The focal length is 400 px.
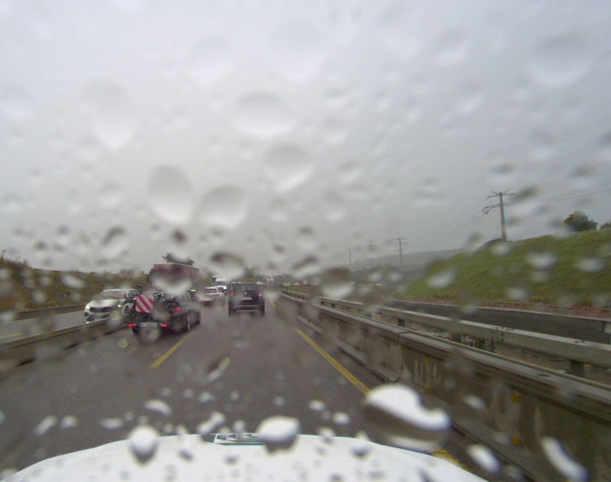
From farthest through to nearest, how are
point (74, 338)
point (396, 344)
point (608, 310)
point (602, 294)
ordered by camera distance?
1. point (602, 294)
2. point (608, 310)
3. point (74, 338)
4. point (396, 344)

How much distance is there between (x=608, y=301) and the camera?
2207 inches

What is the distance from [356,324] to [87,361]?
23.4 ft

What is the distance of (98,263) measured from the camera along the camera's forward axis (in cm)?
1004

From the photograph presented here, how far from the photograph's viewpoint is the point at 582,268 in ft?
235

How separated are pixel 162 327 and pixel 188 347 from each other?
36.5 inches

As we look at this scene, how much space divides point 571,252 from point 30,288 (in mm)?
86099

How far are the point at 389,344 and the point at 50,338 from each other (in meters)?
7.34

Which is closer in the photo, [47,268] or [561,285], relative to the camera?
[47,268]

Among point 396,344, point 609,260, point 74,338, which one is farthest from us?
point 609,260

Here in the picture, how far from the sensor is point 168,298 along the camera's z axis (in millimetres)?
10667

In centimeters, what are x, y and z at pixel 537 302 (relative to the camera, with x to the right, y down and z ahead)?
(3474, 979, 6984)

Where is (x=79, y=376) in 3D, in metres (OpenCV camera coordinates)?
(-6.29, 3.68, 9.94)

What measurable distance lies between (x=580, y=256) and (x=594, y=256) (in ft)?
12.1

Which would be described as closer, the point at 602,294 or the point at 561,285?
the point at 602,294

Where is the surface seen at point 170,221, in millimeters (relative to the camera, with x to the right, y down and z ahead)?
(-3791, -557, 10706)

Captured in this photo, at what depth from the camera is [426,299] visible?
5.17 meters

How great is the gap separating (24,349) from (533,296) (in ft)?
257

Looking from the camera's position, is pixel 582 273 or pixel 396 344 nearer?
pixel 396 344

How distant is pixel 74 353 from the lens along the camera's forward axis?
9.38 meters

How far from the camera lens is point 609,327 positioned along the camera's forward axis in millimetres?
50924

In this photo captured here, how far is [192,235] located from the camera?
10.9 m

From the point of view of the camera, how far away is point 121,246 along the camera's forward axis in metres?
10.2
